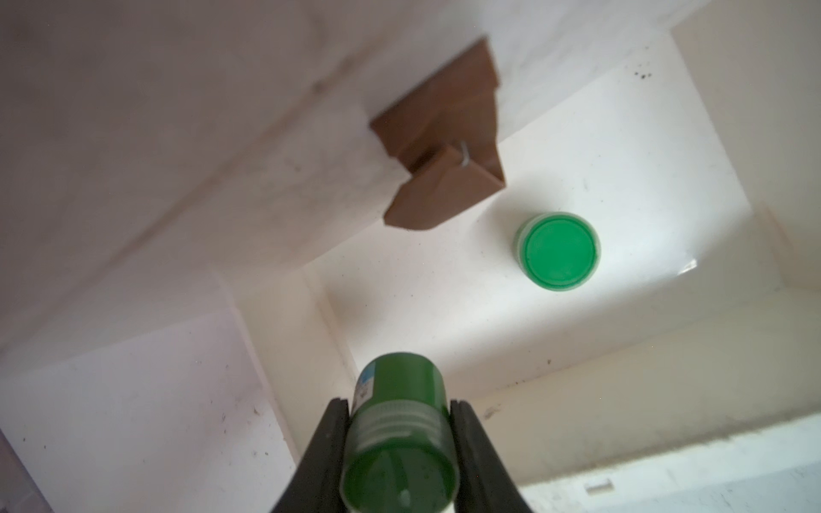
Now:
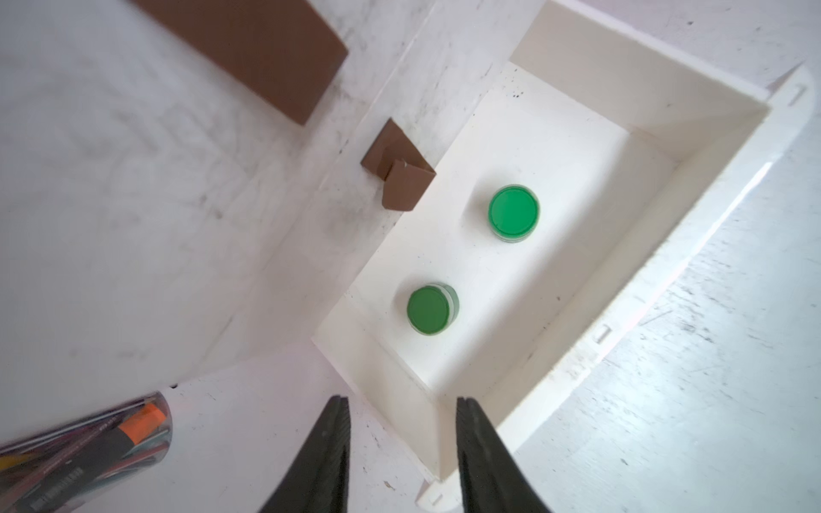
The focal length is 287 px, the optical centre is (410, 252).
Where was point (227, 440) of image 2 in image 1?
[139, 347]
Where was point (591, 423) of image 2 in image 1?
hidden
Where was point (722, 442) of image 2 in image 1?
out of view
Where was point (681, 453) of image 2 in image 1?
out of view
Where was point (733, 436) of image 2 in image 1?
out of view
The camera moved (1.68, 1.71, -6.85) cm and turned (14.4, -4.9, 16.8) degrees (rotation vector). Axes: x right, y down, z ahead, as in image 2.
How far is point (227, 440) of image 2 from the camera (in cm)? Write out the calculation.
Match in image 1: (139, 347)
Lens distortion: small, but non-square pixels can throw off triangulation
Depth ≈ 30.7 cm
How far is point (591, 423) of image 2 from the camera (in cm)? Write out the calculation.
Match in image 1: hidden, so can't triangulate
Depth ≈ 20.2 cm
